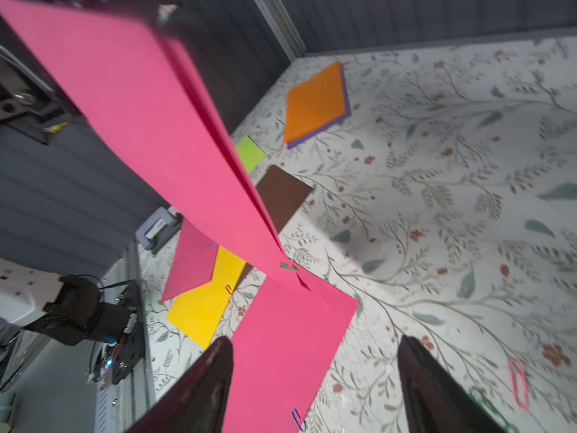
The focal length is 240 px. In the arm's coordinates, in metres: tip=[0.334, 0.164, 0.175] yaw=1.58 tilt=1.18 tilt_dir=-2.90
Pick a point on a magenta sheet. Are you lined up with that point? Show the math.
Magenta sheet: pixel (283, 355)
Where the gripper would land if it went straight down: (413, 386)
Gap right in the image: about -0.143 m
Gap up in the image: about 0.033 m
Image right, in the arm's axes = (cos(yaw), sin(yaw)) = (cos(1.58), sin(1.58)) = (-0.009, 1.000)
Image up, in the arm's axes = (-sin(yaw), cos(yaw)) = (-1.000, -0.009)
Move = gap right * image right + gap up * image up = -0.143 * (-0.009, 1.000) + 0.033 * (-1.000, -0.009) = (-0.032, -0.143) m
New position = tip + move = (0.334, 0.164) + (-0.032, -0.143) = (0.302, 0.021) m
Length of the move = sqrt((-0.032)^2 + (-0.143)^2) = 0.147 m
Lined up (within 0.02 m)? 0.147 >= 0.02, so no
